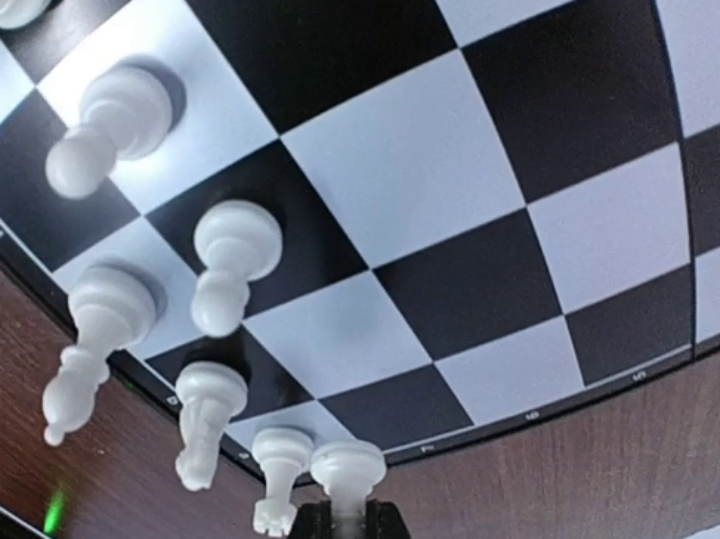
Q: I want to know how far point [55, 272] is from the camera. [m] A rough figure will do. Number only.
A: 0.10
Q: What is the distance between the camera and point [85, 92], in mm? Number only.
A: 68
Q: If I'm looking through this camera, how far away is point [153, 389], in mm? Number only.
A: 123
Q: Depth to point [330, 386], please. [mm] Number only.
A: 119
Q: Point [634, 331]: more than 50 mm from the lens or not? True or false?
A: true
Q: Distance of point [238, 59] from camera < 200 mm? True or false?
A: true
